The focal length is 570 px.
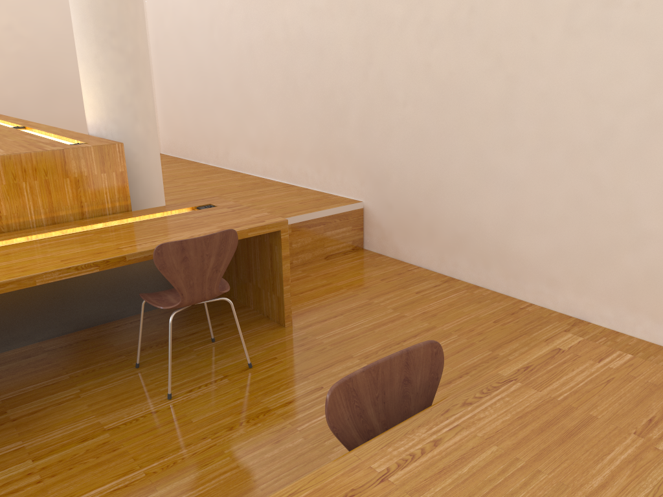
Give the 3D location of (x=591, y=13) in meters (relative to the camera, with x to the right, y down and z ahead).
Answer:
(1.27, -1.15, 2.81)

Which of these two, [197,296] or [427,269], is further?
[427,269]

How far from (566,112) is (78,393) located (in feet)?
9.03

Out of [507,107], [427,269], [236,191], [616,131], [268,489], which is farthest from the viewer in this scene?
[236,191]

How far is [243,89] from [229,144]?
0.64 meters

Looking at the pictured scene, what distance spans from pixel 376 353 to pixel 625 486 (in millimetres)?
1809

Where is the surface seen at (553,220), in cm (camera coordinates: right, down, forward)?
(124, -16, 319)

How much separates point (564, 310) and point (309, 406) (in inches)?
66.0

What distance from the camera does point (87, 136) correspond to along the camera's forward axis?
3485 mm

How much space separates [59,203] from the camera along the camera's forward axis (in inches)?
118

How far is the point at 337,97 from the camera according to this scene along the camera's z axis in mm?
4371

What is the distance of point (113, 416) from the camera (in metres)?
2.37

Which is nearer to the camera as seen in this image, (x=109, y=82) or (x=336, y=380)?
(x=336, y=380)

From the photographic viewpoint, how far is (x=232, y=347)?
115 inches

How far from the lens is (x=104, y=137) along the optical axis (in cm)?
356

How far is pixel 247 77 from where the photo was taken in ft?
17.3

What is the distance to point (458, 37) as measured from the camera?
343cm

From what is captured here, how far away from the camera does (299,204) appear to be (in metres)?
4.31

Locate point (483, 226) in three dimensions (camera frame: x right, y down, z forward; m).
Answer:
(0.94, -0.14, 3.57)

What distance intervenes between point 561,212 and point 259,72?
3.04 metres

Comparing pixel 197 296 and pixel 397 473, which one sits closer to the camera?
pixel 397 473

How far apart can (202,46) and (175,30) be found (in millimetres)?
622

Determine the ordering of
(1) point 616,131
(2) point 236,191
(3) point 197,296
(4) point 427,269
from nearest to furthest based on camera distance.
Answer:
(3) point 197,296, (1) point 616,131, (4) point 427,269, (2) point 236,191
